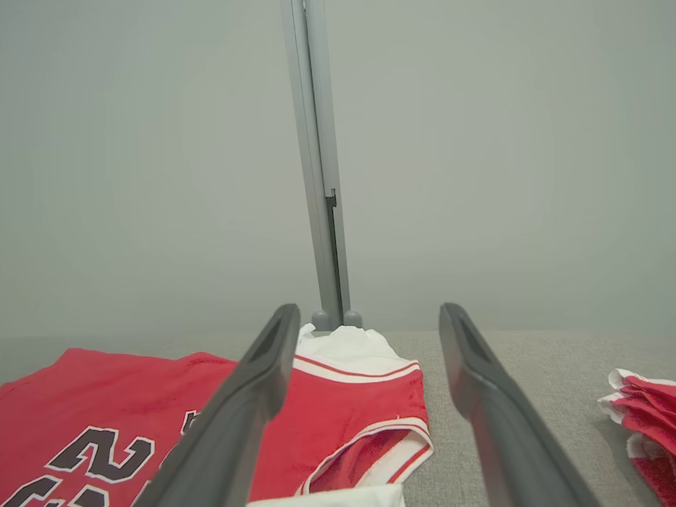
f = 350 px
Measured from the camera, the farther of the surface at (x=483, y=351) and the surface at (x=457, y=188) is the surface at (x=457, y=188).
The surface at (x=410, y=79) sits 0.611 meters from the camera.
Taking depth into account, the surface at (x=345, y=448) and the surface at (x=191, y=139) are 0.673 meters apart.
